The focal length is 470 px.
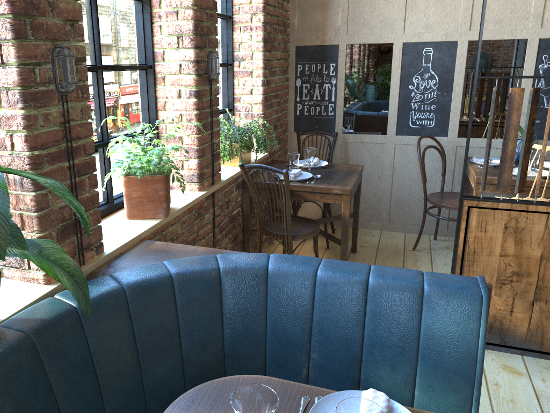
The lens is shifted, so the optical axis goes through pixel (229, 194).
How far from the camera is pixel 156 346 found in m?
1.57

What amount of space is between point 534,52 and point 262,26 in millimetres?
2085

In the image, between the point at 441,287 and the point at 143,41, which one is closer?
the point at 441,287

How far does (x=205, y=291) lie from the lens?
164 centimetres

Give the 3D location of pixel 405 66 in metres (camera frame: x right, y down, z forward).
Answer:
(1.46, -1.06, 3.94)

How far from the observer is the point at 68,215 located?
5.27 ft

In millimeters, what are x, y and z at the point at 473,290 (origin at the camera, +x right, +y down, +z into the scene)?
(754, 297, 1462)

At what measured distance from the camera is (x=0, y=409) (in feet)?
3.75

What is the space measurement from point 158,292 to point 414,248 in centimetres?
289

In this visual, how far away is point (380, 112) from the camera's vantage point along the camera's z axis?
410 centimetres

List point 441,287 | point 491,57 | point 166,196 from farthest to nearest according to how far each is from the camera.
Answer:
point 491,57 > point 166,196 > point 441,287

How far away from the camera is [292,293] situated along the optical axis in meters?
1.63

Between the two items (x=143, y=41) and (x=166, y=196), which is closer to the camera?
(x=166, y=196)

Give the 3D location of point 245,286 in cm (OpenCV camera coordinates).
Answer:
(6, 32, 166)

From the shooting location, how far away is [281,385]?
1.29 meters

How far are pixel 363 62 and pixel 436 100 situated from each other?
26.8 inches

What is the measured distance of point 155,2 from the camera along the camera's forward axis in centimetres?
244

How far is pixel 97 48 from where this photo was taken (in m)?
2.12

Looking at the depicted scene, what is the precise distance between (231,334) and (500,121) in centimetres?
323

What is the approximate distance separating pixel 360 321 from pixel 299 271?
256 mm

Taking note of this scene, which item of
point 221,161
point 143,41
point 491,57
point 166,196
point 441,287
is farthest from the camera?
point 491,57

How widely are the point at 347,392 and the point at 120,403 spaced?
28.1 inches

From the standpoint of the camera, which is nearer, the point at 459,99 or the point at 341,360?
the point at 341,360
